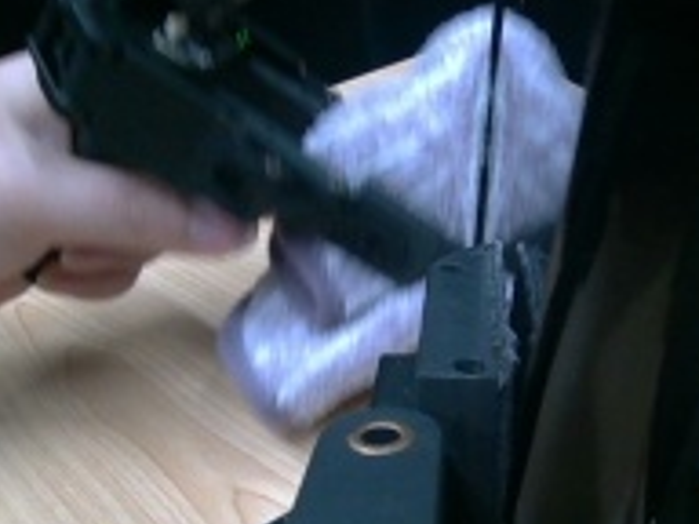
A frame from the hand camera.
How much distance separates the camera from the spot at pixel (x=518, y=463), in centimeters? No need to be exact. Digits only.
7

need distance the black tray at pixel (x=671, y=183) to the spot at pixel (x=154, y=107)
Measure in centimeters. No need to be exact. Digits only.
19

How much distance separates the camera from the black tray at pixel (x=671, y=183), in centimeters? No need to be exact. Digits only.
5

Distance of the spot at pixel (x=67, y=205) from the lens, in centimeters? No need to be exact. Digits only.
24

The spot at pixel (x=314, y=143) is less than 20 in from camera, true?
Yep.

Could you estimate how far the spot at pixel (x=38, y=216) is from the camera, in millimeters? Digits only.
245

